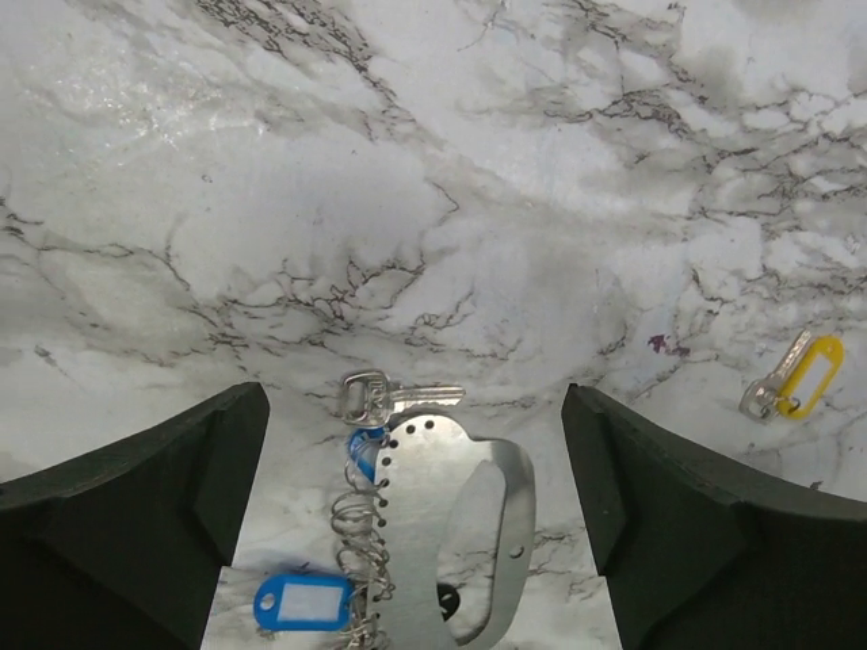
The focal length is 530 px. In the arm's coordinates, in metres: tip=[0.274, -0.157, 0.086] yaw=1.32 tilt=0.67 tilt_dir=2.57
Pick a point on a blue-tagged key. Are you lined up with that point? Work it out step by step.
Blue-tagged key: pixel (293, 603)
Spot straight below the gripper: (377, 334)
Offset right in the image ~ -0.041 m
Offset up in the image ~ -0.115 m
Image right, in the arm's axes = (cos(yaw), sin(yaw)) = (cos(1.32), sin(1.32)) = (0.248, 0.969)
Image up, in the arm's axes = (-sin(yaw), cos(yaw)) = (-0.969, 0.248)
Move = offset right * image right + offset up * image up = -0.041 * (0.248, 0.969) + (-0.115) * (-0.969, 0.248) = (0.101, -0.068) m
Target = tip + move = (0.274, -0.157) + (0.101, -0.068) = (0.375, -0.225) m
Length of the move = sqrt(0.101**2 + (-0.068)**2) = 0.122 m
Lined up (within 0.02 m)? 0.122 >= 0.02, so no
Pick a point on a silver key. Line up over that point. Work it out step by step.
Silver key: pixel (371, 398)
Spot straight below the gripper: (377, 334)
Offset right in the image ~ -0.003 m
Offset up in the image ~ -0.028 m
Image right, in the arm's axes = (cos(yaw), sin(yaw)) = (cos(1.32), sin(1.32)) = (0.248, 0.969)
Image up, in the arm's axes = (-sin(yaw), cos(yaw)) = (-0.969, 0.248)
Move = offset right * image right + offset up * image up = -0.003 * (0.248, 0.969) + (-0.028) * (-0.969, 0.248) = (0.026, -0.010) m
Target = tip + move = (0.274, -0.157) + (0.026, -0.010) = (0.300, -0.167) m
Length of the move = sqrt(0.026**2 + (-0.010)**2) = 0.028 m
Lined up to begin with (within 0.02 m)? 0.028 >= 0.02, so no
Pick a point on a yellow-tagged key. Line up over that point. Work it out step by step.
Yellow-tagged key: pixel (808, 382)
Spot straight below the gripper: (377, 334)
Offset right in the image ~ 0.227 m
Offset up in the image ~ -0.038 m
Image right, in the arm's axes = (cos(yaw), sin(yaw)) = (cos(1.32), sin(1.32)) = (0.248, 0.969)
Image up, in the arm's axes = (-sin(yaw), cos(yaw)) = (-0.969, 0.248)
Move = offset right * image right + offset up * image up = 0.227 * (0.248, 0.969) + (-0.038) * (-0.969, 0.248) = (0.093, 0.211) m
Target = tip + move = (0.274, -0.157) + (0.093, 0.211) = (0.367, 0.054) m
Length of the move = sqrt(0.093**2 + 0.211**2) = 0.231 m
Lined up to begin with (within 0.02 m)? 0.231 >= 0.02, so no
